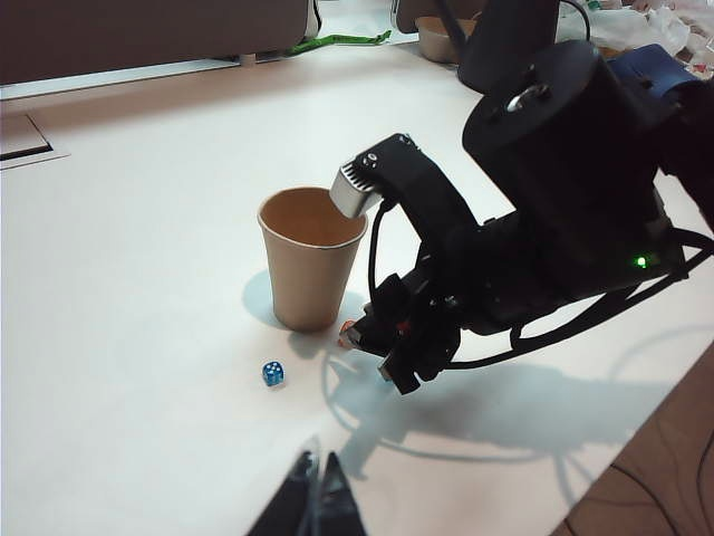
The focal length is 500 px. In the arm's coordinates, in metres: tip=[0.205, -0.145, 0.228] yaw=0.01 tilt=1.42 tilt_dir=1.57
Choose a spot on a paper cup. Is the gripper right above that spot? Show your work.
Paper cup: pixel (324, 262)
Spot straight below the gripper: below the picture
Gap right in the picture ≈ -0.014 m
Gap up in the picture ≈ 0.218 m
Picture right, in the arm's axes = (cos(yaw), sin(yaw)) = (cos(0.01), sin(0.01)) = (1.000, 0.010)
Picture up, in the arm's axes = (-sin(yaw), cos(yaw)) = (-0.010, 1.000)
Move = gap right × picture right + gap up × picture up = -0.014 × (1.000, 0.010) + 0.218 × (-0.010, 1.000) = (-0.016, 0.218) m
Target = tip + move = (0.205, -0.145) + (-0.016, 0.218) = (0.189, 0.073) m
Length of the move = √((-0.016)² + 0.218²) = 0.219 m
Lined up (within 0.02 m)? 0.219 ≥ 0.02, so no
